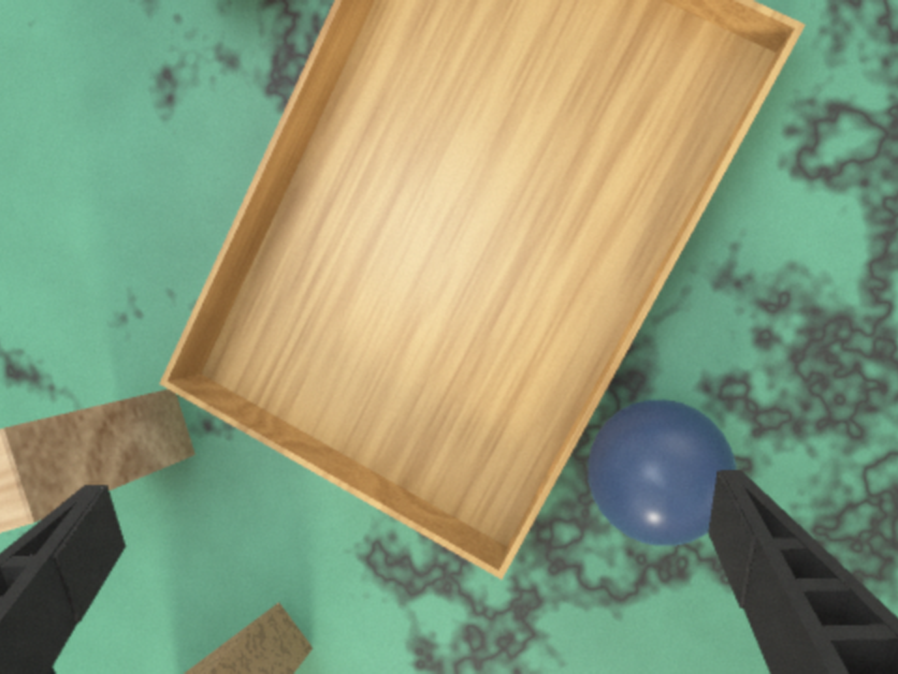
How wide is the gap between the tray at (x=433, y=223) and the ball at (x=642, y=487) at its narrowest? Approx. 0.4cm.
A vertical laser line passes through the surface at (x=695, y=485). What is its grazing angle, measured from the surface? Approx. 69 deg.
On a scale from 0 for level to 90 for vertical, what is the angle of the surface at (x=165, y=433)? Approx. 90 deg.
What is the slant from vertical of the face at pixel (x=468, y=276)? Approx. 90 deg.
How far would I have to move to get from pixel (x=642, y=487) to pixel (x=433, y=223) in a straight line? Approx. 10.8cm.
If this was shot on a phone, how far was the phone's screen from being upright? Approx. 79 deg.
